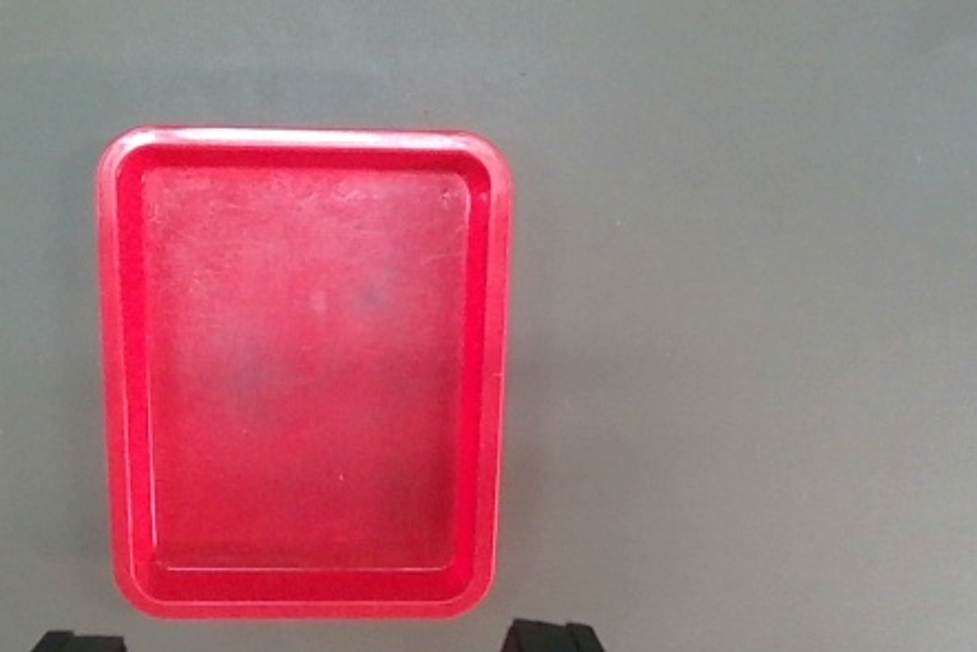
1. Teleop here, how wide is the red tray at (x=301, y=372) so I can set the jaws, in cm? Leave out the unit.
26.7
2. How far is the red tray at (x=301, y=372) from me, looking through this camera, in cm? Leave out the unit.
59.3
